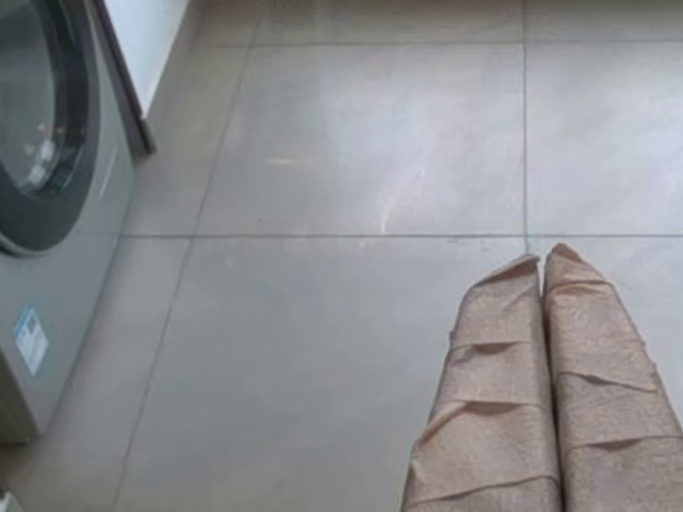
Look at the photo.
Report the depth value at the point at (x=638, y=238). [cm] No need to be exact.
163 cm.

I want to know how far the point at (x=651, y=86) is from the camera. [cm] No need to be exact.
188 cm.

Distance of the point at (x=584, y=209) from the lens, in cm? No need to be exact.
169 cm.

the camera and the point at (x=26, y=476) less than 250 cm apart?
Yes.

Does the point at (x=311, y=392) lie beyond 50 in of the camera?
Yes.

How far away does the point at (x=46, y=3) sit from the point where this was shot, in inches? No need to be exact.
58 in.

